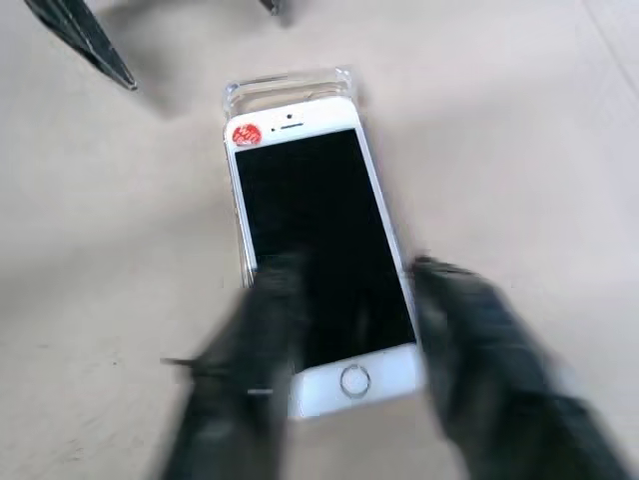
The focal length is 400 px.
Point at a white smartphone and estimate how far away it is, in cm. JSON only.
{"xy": [351, 349], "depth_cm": 12.6}
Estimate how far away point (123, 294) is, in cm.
14.3
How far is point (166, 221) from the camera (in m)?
0.151
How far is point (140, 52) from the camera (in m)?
0.170
